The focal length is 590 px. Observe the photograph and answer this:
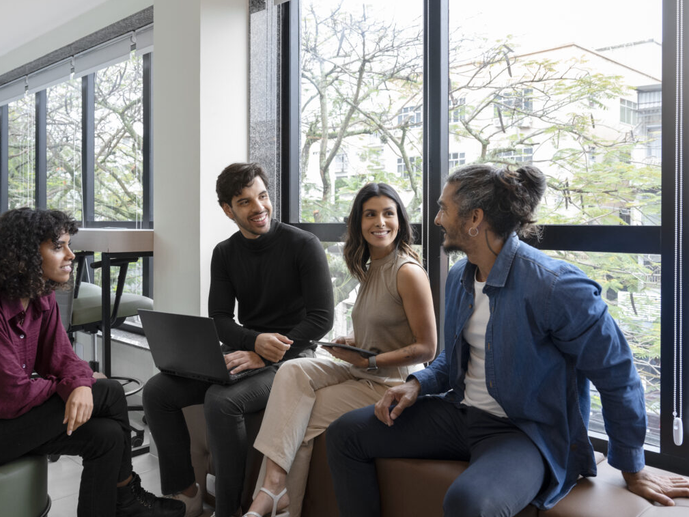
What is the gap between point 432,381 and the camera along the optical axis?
175 centimetres

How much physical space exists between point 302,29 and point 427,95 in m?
0.94

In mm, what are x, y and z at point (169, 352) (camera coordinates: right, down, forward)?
(-631, 336, 2123)

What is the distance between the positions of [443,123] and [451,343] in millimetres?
999

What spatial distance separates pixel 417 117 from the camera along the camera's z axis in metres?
2.46

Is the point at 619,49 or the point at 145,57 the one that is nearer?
the point at 619,49

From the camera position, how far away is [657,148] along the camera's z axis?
1.79 meters

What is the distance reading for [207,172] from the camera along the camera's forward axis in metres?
2.73

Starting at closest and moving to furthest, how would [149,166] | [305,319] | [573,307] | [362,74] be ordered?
1. [573,307]
2. [305,319]
3. [362,74]
4. [149,166]

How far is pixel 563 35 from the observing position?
201cm

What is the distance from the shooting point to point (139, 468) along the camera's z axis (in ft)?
8.81

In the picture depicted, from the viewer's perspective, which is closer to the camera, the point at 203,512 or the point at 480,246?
the point at 480,246

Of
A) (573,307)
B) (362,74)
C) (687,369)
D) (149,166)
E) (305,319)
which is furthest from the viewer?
(149,166)

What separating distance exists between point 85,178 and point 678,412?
163 inches

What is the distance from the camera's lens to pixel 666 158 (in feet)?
5.71

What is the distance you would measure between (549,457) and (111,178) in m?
3.69

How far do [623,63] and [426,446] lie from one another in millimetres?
1341

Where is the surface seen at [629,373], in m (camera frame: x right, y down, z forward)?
(0.68, 0.27, 1.39)

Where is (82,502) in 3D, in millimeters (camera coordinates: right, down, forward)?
(-802, 750, 1815)

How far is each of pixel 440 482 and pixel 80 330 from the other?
213cm

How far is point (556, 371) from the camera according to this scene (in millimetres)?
1480

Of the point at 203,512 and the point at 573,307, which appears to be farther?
the point at 203,512

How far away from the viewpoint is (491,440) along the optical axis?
151 centimetres
